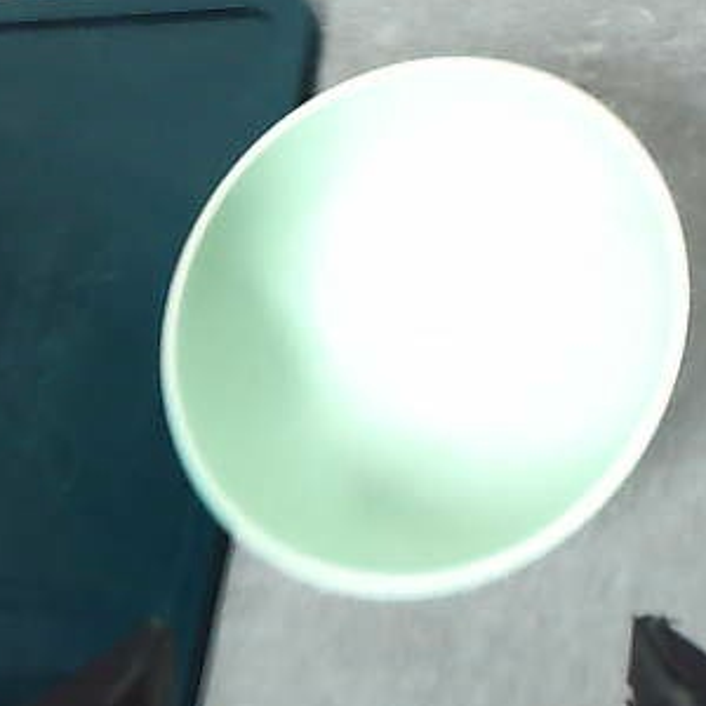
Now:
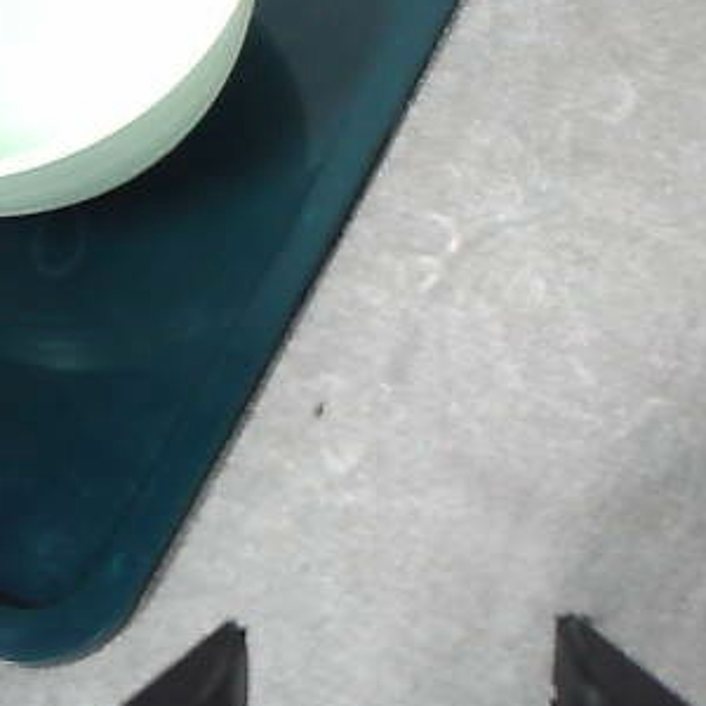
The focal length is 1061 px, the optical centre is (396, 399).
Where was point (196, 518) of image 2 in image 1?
[216, 641]
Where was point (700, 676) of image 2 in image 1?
hidden
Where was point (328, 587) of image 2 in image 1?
[325, 666]
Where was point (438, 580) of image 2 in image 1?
[407, 633]
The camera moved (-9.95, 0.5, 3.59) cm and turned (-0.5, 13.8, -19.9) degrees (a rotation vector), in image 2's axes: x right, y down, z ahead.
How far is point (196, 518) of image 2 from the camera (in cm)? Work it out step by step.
Match in image 1: (216, 641)
Lens distortion: small
With the camera's turn undone = (216, 641) rotated by (0.5, -13.8, 19.9) degrees = (-137, 523)
Parallax in x = -137 − 196 = -333 px
Pixels from centre = -137 − 396 = -533 px
Depth = (focal length × move right − pixels from centre × move ahead) ÷ parallax = (1061 × (-9.95) − (-533) × 3.59) ÷ (-333) = (-10556.95 − (-1913.47)) ÷ (-333) = -8643.48 ÷ (-333) = 26.0 cm
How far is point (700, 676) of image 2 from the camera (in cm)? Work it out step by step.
Match in image 1: hidden, so can't triangulate
Depth ≈ 24.7 cm
